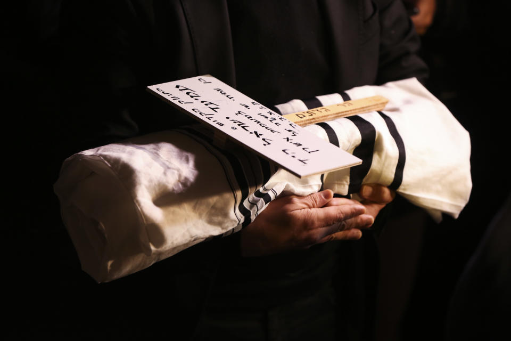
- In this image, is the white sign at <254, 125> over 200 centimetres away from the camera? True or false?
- false
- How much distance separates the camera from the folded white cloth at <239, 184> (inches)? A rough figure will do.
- 34 inches
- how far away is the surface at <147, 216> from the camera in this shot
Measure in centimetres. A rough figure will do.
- 82 centimetres
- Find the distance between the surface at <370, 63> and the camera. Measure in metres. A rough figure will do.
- 1.17 metres
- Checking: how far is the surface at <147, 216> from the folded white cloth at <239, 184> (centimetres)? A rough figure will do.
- 13 centimetres
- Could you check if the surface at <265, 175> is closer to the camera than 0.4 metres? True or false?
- false
